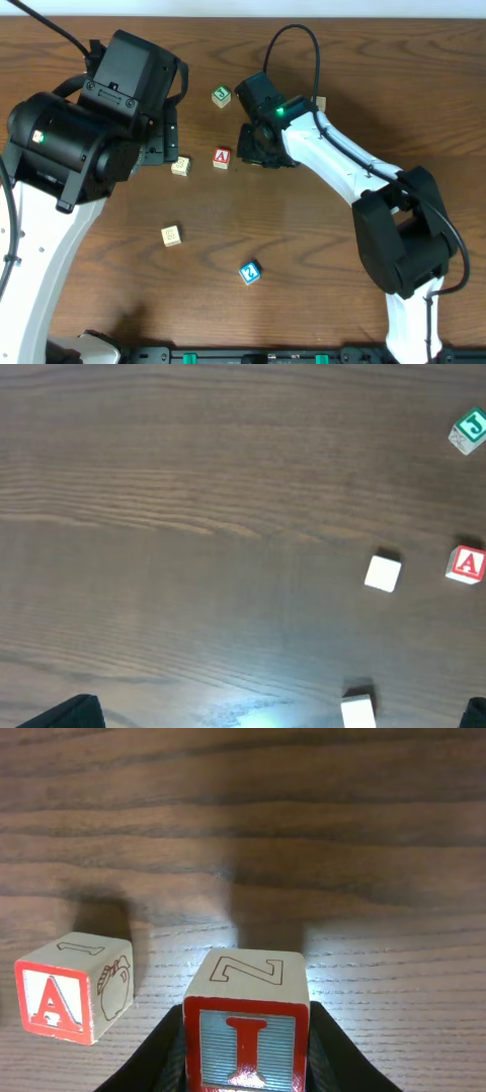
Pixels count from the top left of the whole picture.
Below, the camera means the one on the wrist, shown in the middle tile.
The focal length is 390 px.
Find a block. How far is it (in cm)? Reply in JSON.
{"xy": [467, 565], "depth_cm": 38.6}
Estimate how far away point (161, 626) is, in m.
0.476
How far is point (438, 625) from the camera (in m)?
0.413
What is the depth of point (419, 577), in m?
0.423
